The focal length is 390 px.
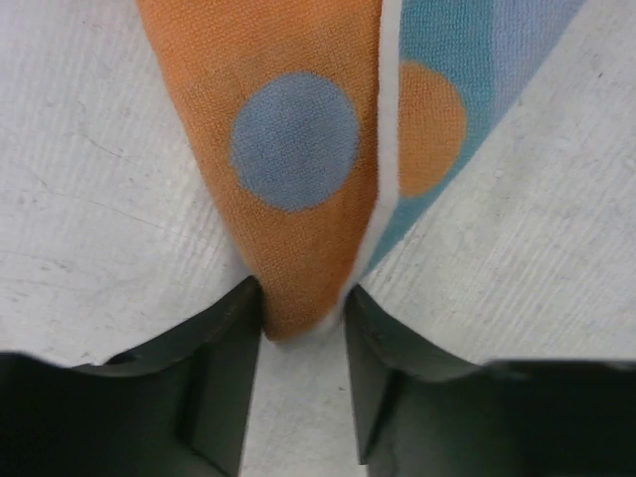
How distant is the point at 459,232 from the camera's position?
0.495ft

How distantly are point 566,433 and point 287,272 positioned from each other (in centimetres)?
11.5

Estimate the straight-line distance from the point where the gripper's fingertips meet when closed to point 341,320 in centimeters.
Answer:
2.3

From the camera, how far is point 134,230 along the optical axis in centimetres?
14.5

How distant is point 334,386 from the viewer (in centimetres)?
16.9

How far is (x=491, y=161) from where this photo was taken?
0.143m

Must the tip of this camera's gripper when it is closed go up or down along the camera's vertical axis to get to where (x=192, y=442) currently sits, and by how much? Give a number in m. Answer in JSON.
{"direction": "down", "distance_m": 0.019}

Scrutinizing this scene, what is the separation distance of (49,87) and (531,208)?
0.177 metres

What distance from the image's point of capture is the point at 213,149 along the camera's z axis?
128mm

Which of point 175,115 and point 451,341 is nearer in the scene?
point 175,115

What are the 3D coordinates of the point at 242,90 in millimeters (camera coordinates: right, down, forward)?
(-23, -48, 124)

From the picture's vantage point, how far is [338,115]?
0.127 metres

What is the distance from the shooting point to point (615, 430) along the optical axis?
3.0cm

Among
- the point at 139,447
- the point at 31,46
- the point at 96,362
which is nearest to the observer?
the point at 139,447

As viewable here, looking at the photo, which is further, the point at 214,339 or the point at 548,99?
the point at 548,99

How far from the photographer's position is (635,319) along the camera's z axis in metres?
0.166

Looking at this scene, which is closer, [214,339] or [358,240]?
[214,339]

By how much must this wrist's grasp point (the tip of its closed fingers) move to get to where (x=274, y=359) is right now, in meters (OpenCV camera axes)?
(-0.012, 0.032, 0.015)

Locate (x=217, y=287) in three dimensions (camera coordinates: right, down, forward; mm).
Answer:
(-39, 17, 153)

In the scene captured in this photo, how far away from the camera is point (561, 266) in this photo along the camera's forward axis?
0.157 meters

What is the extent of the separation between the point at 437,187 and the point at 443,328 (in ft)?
0.207

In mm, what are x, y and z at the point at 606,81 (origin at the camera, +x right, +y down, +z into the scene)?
(103, -57, 137)

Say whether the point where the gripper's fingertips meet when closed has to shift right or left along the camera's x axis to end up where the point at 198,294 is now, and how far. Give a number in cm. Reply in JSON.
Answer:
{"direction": "left", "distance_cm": 4.1}

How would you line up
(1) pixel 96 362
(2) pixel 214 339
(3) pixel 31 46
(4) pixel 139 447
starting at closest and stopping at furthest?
1. (4) pixel 139 447
2. (2) pixel 214 339
3. (3) pixel 31 46
4. (1) pixel 96 362

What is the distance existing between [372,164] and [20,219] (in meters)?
0.129

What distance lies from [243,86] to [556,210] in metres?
0.124

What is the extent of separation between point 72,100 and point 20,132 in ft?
0.072
